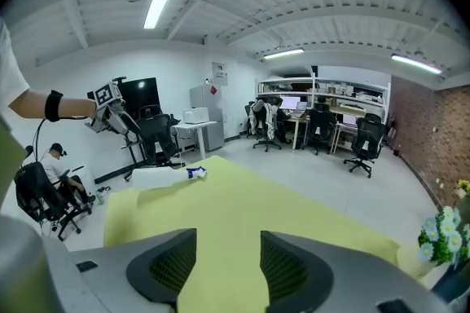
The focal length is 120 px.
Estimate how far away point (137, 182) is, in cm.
38.8
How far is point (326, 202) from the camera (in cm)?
125.5
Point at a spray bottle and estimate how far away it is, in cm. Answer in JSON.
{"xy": [161, 176], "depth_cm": 42.5}
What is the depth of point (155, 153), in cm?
164.1
